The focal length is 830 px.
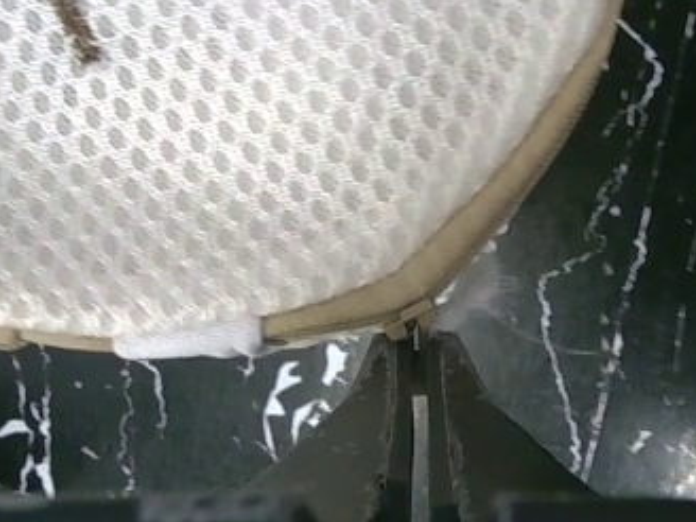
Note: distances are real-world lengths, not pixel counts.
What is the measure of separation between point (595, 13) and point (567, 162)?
0.12 meters

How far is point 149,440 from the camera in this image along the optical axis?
0.31m

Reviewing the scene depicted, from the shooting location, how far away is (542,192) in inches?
9.49

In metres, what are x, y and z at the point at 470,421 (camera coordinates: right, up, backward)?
(0.015, -0.019, -0.099)

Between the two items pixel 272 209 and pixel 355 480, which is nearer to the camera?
pixel 355 480

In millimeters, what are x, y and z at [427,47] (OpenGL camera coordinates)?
(12, 31, -121)

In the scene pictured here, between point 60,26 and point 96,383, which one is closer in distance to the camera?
point 60,26

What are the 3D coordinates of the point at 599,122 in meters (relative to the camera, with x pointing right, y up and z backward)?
(0.072, 0.040, -0.232)

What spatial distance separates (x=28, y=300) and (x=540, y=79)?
0.281 ft

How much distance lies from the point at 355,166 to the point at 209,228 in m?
0.02

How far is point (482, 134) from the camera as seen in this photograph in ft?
0.40

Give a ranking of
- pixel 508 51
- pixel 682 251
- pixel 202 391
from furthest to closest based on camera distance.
pixel 202 391
pixel 682 251
pixel 508 51

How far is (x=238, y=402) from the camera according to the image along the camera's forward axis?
0.962 feet

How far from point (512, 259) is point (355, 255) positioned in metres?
0.13

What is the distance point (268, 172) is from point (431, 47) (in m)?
0.03

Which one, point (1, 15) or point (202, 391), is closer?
point (1, 15)

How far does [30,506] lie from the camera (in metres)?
0.04

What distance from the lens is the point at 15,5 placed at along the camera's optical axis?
128 mm

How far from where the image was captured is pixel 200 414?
0.30 m

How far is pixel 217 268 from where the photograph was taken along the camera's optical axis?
13.0 centimetres

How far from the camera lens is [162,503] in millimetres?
35

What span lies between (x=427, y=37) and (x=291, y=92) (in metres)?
0.02

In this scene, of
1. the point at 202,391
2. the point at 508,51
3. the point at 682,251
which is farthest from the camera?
the point at 202,391
